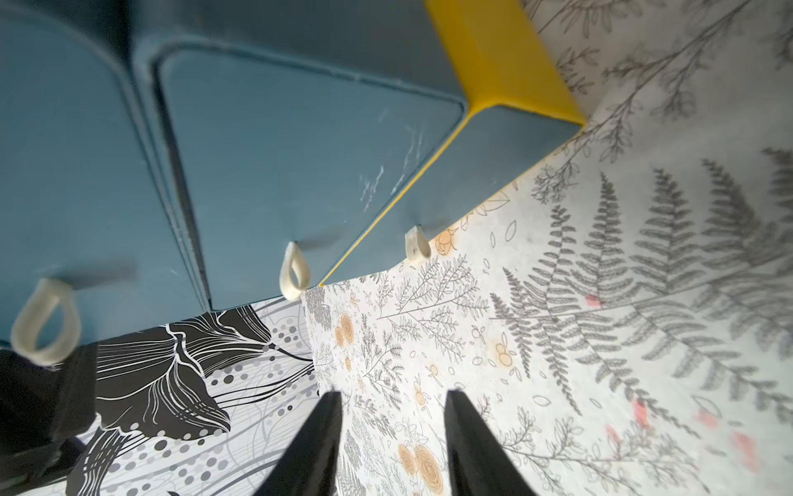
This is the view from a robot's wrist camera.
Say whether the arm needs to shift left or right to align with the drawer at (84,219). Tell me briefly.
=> Confirmed: left.
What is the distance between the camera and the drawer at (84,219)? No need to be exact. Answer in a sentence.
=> It's about 7 centimetres away.
